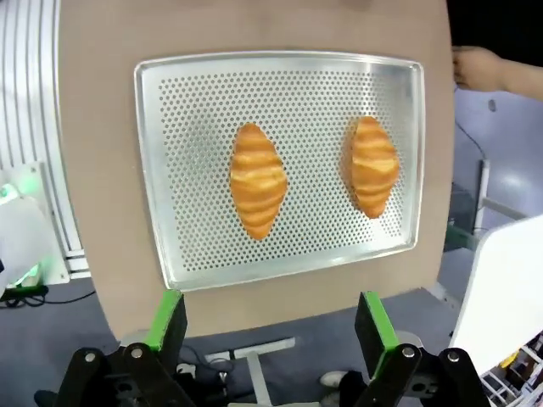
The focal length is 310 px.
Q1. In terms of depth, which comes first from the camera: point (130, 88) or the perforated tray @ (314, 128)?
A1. Point (130, 88)

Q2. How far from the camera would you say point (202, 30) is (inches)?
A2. 12.9 in

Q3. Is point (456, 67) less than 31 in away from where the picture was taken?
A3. Yep

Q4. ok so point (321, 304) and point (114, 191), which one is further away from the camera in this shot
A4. Point (321, 304)

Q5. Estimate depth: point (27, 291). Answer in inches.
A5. 17.8 in

